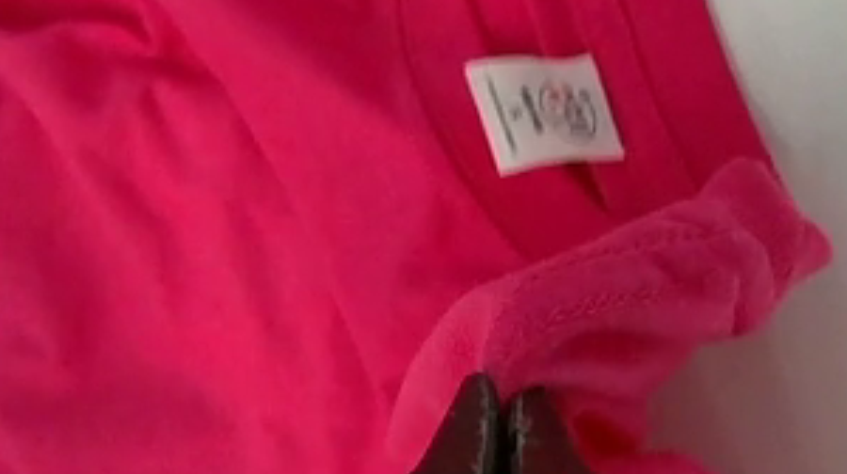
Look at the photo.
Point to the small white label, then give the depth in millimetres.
(x=543, y=111), 251mm
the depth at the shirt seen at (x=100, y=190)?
306mm
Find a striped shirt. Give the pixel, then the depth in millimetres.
not visible
